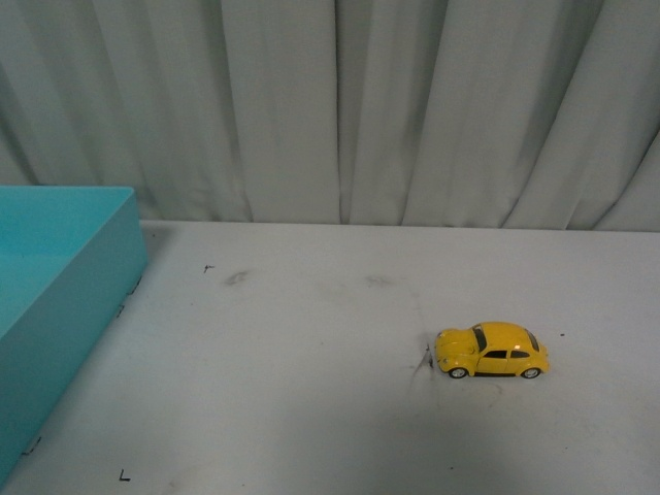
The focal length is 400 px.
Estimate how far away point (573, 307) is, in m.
0.506
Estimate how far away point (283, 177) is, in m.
0.533
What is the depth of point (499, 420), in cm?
35.5
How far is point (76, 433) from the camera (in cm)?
34.2
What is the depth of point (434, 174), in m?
0.519
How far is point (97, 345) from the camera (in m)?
0.416
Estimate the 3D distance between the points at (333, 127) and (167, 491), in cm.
40.4
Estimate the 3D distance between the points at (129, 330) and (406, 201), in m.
0.377
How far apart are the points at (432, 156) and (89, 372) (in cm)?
44.1
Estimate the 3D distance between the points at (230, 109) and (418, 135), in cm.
22.8
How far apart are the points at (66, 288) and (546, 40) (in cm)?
53.9
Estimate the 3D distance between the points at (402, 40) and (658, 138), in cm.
33.7
